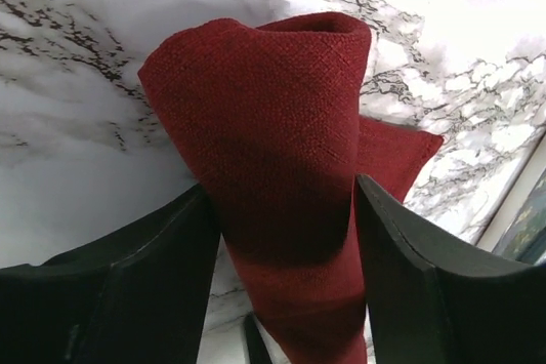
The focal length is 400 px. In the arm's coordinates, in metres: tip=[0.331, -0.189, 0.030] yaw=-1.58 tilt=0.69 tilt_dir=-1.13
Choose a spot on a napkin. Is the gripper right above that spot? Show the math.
Napkin: at (272, 148)
Where the gripper would land: (287, 183)
Offset right in the image ≈ -0.015 m
Offset up in the image ≈ 0.034 m
Image right, in the arm's axes = (cos(yaw), sin(yaw)) = (cos(-1.58), sin(-1.58)) = (-0.009, -1.000)
Image up, in the arm's axes = (-sin(yaw), cos(yaw)) = (1.000, -0.009)
Move = offset right × image right + offset up × image up = -0.015 × (-0.009, -1.000) + 0.034 × (1.000, -0.009) = (0.034, 0.015) m
New position = tip + move = (0.331, -0.189) + (0.034, 0.015) = (0.365, -0.174) m
Length of the move = √(0.034² + 0.015²) = 0.037 m
Lined up (within 0.02 m)? 0.037 ≥ 0.02, so no
